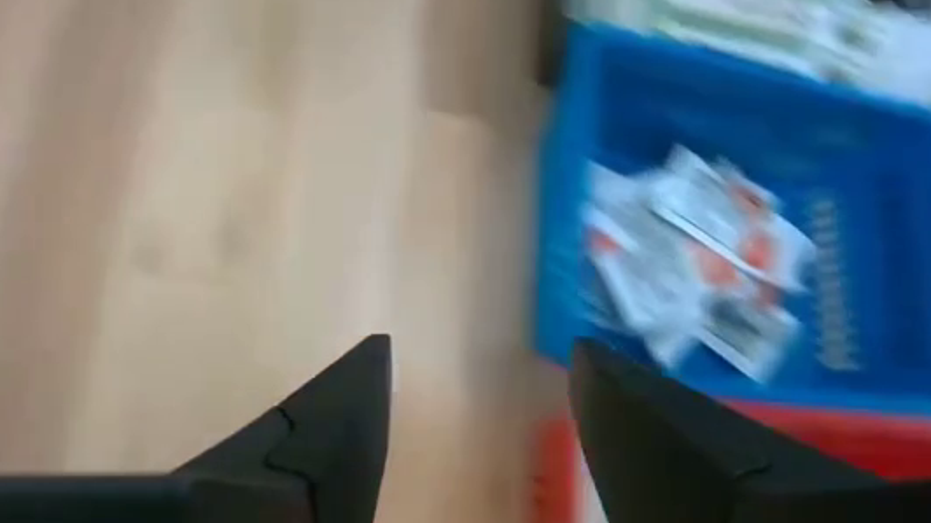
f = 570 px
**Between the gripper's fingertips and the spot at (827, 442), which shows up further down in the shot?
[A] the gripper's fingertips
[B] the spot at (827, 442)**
B

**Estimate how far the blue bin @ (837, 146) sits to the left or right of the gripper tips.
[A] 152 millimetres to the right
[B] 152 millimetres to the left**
A

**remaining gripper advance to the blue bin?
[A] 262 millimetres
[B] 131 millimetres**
B

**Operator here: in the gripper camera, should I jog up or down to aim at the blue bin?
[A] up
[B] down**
A

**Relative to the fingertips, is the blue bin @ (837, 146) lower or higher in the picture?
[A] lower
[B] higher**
B

